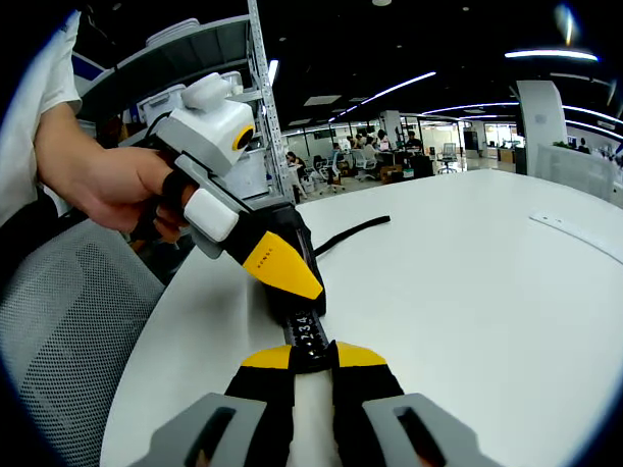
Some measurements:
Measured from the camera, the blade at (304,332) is 13.0cm away.
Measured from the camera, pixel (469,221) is 26.3cm away.
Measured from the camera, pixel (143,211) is 15.2cm away.
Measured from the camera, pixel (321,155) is 559.6cm away.
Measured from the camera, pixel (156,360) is 12.9cm away.
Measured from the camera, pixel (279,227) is 15.6cm away.
